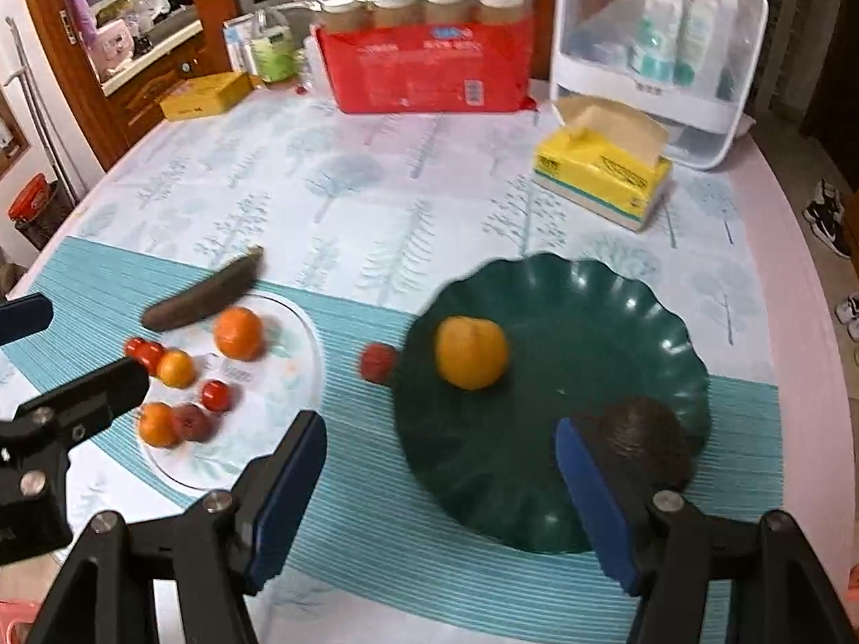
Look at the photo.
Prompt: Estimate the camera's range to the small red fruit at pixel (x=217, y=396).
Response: About 11.9 inches from the camera.

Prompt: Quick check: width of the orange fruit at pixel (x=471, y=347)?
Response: I'd estimate 2.0 inches.

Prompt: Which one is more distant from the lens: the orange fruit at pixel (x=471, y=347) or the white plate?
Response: The white plate is the more distant one.

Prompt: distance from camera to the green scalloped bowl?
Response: 12.9 inches, roughly.

